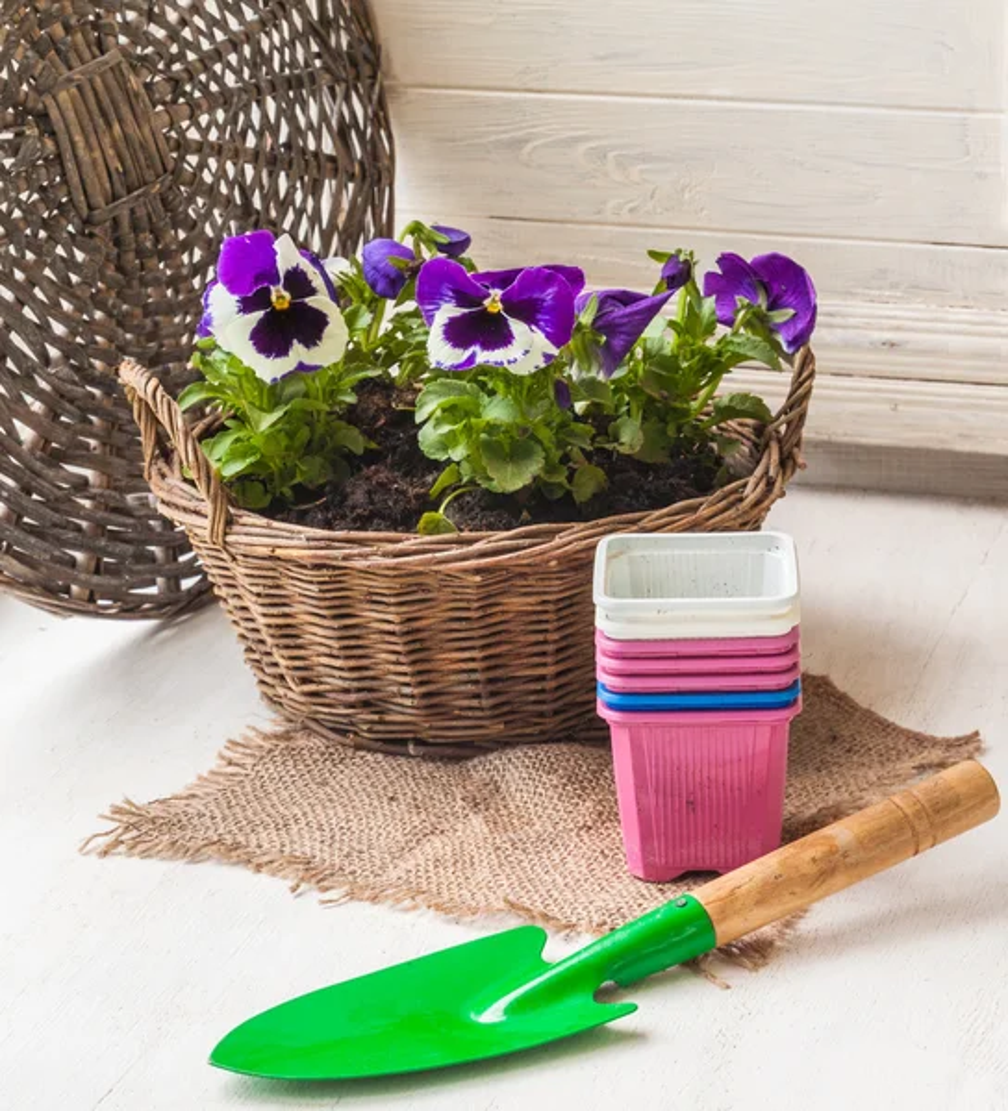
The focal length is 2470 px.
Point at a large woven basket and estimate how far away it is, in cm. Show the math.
Pixel: (427, 599)
Edge pixels: (221, 599), (760, 521)
Size in the image = √((760 - 221)² + (599 - 521)²) = 545 px
Actual size ≈ 21.6 cm
Depth = focal length · actual size / size in the image = 2470 · 21.6 / 545 = 97.9 cm
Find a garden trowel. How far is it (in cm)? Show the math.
Pixel: (566, 989)
Edge pixels: (221, 1067), (994, 806)
Size in the image = √((994 - 221)² + (1067 - 806)²) = 816 px
Actual size ≈ 28.5 cm
Depth = focal length · actual size / size in the image = 2470 · 28.5 / 816 = 86.3 cm
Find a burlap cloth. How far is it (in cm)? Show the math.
Pixel: (493, 817)
Edge pixels: (86, 847), (975, 750)
Size in the image = √((975 - 86)² + (847 - 750)²) = 894 px
Actual size ≈ 35.1 cm
Depth = focal length · actual size / size in the image = 2470 · 35.1 / 894 = 97.0 cm
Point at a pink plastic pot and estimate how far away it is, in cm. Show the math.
Pixel: (699, 787)
Edge pixels: (621, 824), (799, 710)
Size in the image = √((799 - 621)² + (824 - 710)²) = 211 px
Actual size ≈ 7.7 cm
Depth = focal length · actual size / size in the image = 2470 · 7.7 / 211 = 90.1 cm
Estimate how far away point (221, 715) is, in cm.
106.8
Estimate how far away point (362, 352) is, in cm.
103.0
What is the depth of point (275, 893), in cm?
93.6
